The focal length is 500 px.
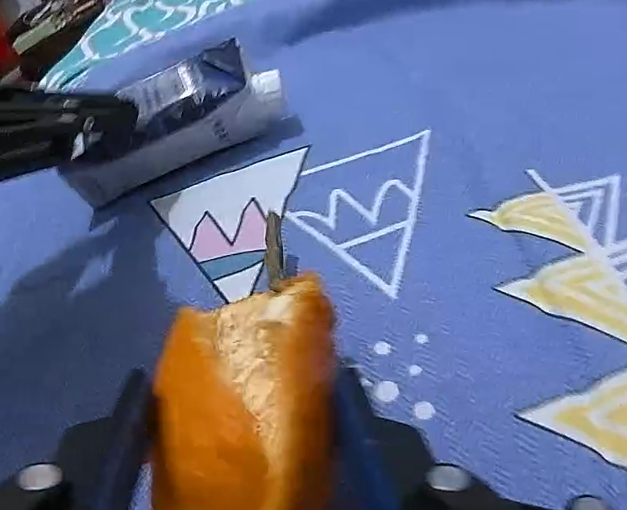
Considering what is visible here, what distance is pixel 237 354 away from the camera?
11.3 cm

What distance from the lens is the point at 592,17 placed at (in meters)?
0.276

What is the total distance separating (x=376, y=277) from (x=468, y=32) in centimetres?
21.9

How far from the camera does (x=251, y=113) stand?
0.257m

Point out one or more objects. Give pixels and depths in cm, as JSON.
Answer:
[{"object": "orange peel", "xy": [234, 461], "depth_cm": 9.3}]

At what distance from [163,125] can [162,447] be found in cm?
19.3

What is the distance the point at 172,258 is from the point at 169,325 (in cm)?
4.1

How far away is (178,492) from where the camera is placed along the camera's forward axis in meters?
0.092

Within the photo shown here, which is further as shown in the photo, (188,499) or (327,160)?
(327,160)

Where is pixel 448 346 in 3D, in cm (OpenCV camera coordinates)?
(4.3, 2.8, 15.0)

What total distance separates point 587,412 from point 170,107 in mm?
231

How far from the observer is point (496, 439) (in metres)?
0.124

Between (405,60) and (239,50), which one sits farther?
(405,60)

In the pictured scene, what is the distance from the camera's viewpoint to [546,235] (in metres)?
0.169

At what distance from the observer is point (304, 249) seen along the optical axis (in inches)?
7.94

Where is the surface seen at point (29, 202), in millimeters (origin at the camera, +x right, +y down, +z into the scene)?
(-207, -40, 322)

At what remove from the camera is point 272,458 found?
9.3 cm

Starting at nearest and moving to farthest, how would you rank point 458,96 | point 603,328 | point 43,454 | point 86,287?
point 603,328 < point 43,454 < point 86,287 < point 458,96
